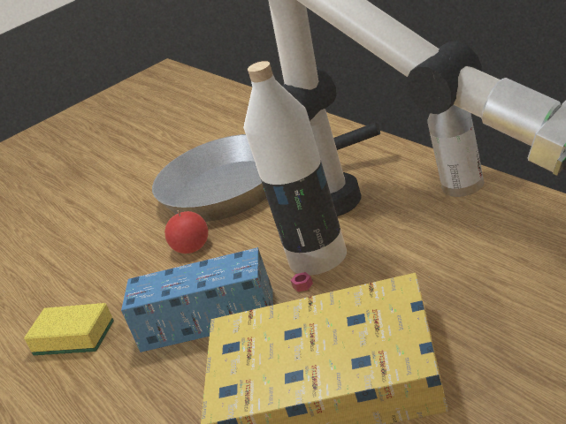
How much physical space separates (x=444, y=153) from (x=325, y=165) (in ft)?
0.60

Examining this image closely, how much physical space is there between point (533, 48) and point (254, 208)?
2.14 m

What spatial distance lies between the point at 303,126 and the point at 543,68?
2.19m

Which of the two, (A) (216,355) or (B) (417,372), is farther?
(A) (216,355)

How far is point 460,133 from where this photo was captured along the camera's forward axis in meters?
1.36

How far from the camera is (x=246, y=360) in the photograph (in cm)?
113.1

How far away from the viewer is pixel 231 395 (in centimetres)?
108.5

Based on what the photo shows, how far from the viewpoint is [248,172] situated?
166.5 cm

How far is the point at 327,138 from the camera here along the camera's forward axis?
142.0 cm

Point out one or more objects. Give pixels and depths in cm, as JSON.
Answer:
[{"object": "nut", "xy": [302, 282], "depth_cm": 131.5}]

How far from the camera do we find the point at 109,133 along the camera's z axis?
2.00 meters

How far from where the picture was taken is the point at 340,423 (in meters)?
1.05

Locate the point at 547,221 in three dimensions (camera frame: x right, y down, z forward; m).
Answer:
(0.367, 0.013, 1.302)

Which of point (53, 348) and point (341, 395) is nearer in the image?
point (341, 395)

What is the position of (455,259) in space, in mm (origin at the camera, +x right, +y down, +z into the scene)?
(237, 65, 1286)

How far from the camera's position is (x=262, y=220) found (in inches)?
59.78

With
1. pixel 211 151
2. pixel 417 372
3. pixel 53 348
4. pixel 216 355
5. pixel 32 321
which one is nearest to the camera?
pixel 417 372

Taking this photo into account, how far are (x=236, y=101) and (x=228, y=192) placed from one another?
0.40 m
